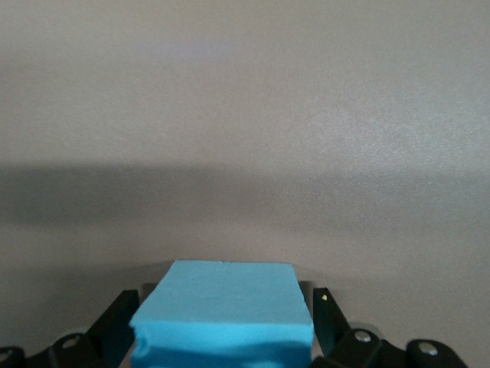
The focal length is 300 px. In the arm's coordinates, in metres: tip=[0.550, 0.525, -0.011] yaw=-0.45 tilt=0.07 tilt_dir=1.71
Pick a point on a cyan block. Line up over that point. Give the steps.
Cyan block: pixel (226, 307)
Spot straight below the gripper: (227, 293)
Offset right in the picture ≈ 0.005 m
Offset up in the picture ≈ 0.018 m (measured in the arm's xy plane; from this camera angle, the point appears below the landing spot)
Picture right, in the arm's axes = (cos(yaw), sin(yaw)) = (cos(-0.45), sin(-0.45)) = (0.900, -0.435)
Picture up, in the arm's axes = (-sin(yaw), cos(yaw)) = (0.435, 0.900)
Move = offset right × picture right + offset up × picture up = 0.005 × (0.900, -0.435) + 0.018 × (0.435, 0.900) = (0.012, 0.014) m
Goal = tip + move = (0.550, 0.525) + (0.012, 0.014) = (0.562, 0.539) m
Length of the move = √(0.012² + 0.014²) = 0.018 m
Lined up before moving (within 0.02 m)? 0.018 < 0.02, so yes
